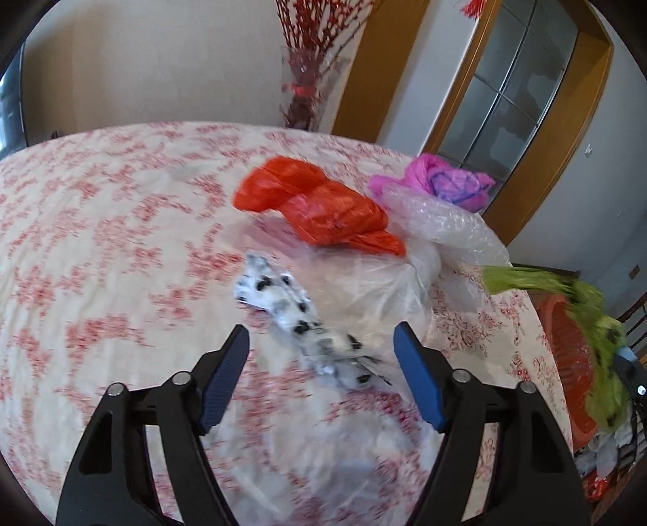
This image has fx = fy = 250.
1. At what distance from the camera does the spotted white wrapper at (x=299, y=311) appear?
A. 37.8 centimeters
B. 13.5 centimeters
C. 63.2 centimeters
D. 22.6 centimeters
B
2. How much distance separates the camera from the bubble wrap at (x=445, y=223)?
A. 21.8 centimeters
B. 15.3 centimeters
B
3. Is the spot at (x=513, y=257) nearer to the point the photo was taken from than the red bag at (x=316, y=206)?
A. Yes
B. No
B
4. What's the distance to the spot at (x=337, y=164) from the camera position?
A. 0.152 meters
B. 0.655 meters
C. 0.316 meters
C
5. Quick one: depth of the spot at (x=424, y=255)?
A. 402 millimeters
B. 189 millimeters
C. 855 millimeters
B
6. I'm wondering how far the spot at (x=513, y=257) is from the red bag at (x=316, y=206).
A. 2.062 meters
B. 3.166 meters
A
